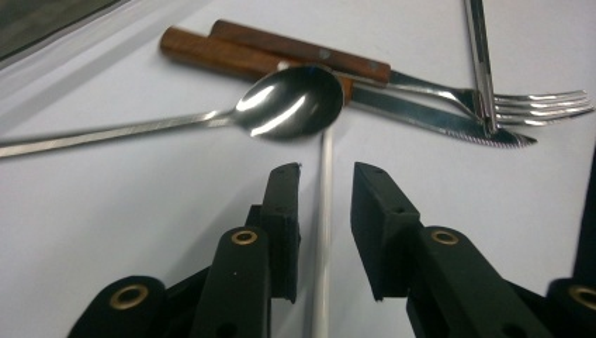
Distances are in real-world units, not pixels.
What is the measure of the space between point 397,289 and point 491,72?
6.82 inches

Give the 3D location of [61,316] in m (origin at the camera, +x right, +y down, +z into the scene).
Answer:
(-0.079, 0.050, 0.101)

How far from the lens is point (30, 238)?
11.0 cm

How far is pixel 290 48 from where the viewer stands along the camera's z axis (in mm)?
159

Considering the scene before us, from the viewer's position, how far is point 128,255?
0.113 metres

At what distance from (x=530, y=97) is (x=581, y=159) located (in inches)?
1.67

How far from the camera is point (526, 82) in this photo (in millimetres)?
188

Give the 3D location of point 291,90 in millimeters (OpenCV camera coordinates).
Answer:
(-2, -36, 142)

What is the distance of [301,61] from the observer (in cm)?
15.9

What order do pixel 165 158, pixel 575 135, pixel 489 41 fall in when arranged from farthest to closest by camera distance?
1. pixel 489 41
2. pixel 575 135
3. pixel 165 158

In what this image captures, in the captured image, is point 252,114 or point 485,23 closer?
point 252,114

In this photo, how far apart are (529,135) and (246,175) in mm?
156

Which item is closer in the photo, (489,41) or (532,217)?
(532,217)

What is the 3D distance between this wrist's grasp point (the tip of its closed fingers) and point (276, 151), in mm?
38

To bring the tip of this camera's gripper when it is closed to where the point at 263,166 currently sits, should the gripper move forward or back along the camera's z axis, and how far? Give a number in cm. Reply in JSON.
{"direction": "forward", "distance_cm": 2.4}

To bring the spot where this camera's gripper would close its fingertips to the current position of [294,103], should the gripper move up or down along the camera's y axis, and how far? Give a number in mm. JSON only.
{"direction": "up", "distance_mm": 36}

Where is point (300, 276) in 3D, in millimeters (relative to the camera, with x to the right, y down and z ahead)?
(1, 42, 118)

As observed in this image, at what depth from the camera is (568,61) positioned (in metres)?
0.203

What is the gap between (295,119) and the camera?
0.458 feet

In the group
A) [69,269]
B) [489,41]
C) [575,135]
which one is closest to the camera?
[69,269]

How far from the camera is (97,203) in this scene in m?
0.119

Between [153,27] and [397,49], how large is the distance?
0.462ft

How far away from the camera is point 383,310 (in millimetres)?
116

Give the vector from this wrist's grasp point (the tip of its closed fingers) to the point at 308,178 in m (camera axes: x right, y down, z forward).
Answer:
(-0.005, -0.002, 0.025)

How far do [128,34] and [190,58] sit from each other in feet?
0.142

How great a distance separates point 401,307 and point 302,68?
10.9 centimetres

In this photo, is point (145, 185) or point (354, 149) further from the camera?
point (354, 149)
